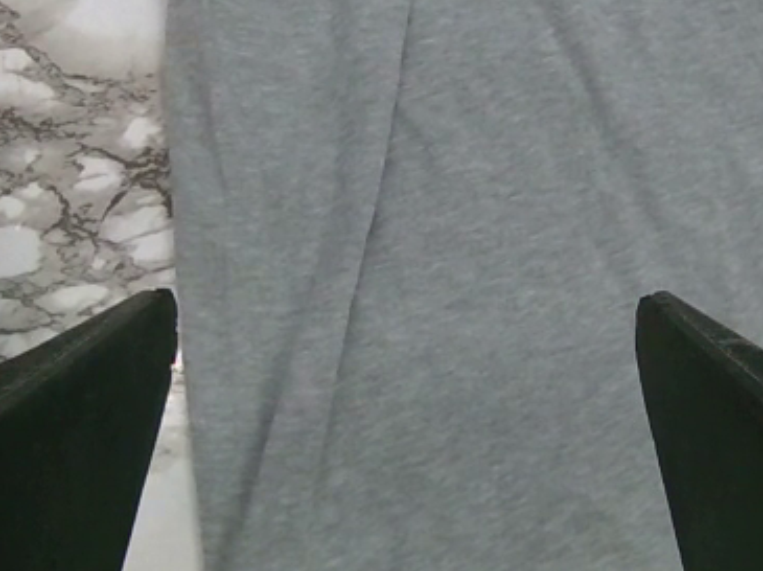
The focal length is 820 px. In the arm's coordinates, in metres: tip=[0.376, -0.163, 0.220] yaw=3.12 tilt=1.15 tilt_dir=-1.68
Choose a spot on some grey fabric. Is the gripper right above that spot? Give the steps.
Grey fabric: at (559, 222)
Spot straight below the gripper: (327, 377)
Error right in the image ≈ 0.103 m
Error up in the image ≈ 0.070 m
Image right, in the arm's axes = (cos(yaw), sin(yaw)) = (cos(3.12), sin(3.12)) = (-1.000, 0.022)
Image up, in the arm's axes = (-sin(yaw), cos(yaw)) = (-0.022, -1.000)
Move = error right × image right + error up × image up = 0.103 × (-1.000, 0.022) + 0.070 × (-0.022, -1.000) = (-0.105, -0.068) m
New position = tip + move = (0.376, -0.163) + (-0.105, -0.068) = (0.271, -0.231) m
Length of the move = √((-0.105)² + (-0.068)²) = 0.125 m
Lined up (within 0.02 m)? 0.125 ≥ 0.02, so no
